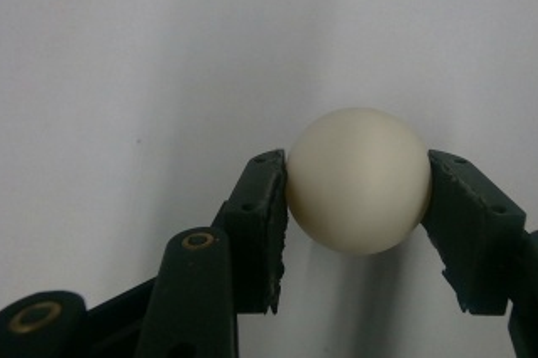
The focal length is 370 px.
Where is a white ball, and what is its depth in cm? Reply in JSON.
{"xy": [357, 160], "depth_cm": 7.8}
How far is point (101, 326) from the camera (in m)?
0.06
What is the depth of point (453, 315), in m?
0.13
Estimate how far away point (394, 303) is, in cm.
13.0
